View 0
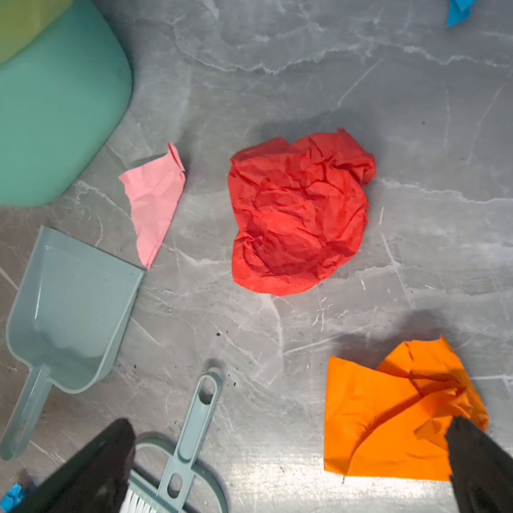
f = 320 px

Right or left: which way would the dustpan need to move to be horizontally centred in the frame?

right

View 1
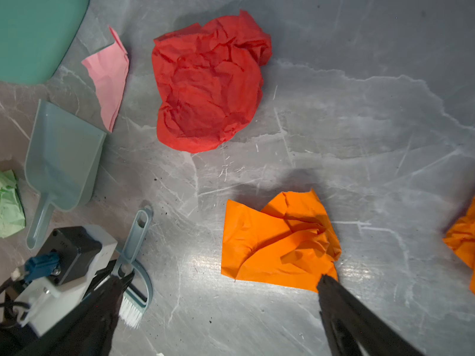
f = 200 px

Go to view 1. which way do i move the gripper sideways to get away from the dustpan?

right

